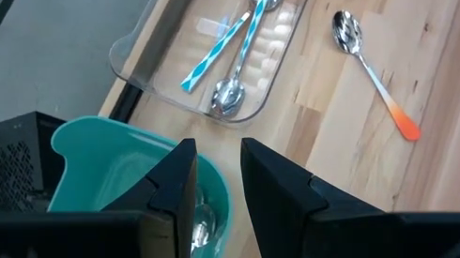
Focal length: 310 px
Q: what's the side-to-side gap from the fingers to the orange-handled spoon at column 368, row 68
A: 203 mm to the right
Q: How far does the hand have to reach forward to get level with the orange-handled spoon at column 368, row 68?
A: 259 mm
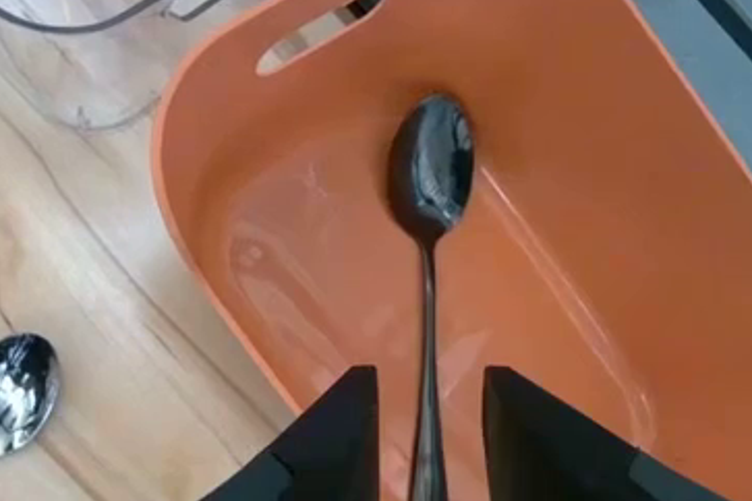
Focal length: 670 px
Q: what's the side-to-side gap from the fingers to the orange bin at column 672, row 280
A: 125 mm to the right
Q: How far does the hand have to reach forward to get level with the orange bin at column 672, row 280?
A: 187 mm
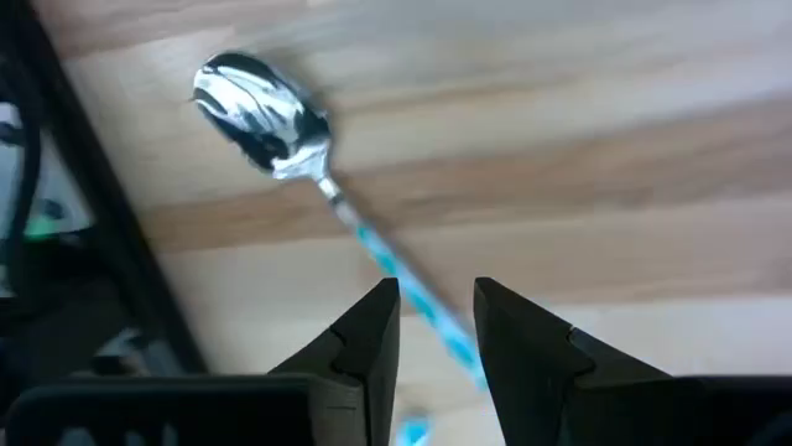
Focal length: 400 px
Q: what's the side-to-side gap from the fingers to the teal-handled shiny spoon at column 267, row 110
A: 59 mm to the left
Q: How far does the hand have to reach forward to get level with the teal-handled shiny spoon at column 267, row 110?
A: 57 mm
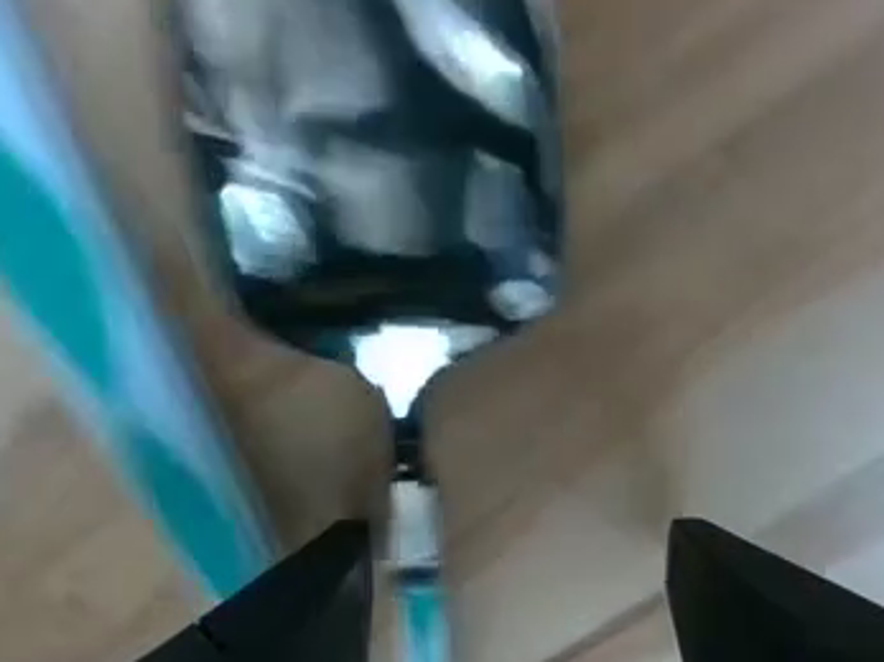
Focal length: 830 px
Q: what's the side-to-side gap from the fingers to the teal-handled spoon at column 375, row 179
A: 17 mm to the left
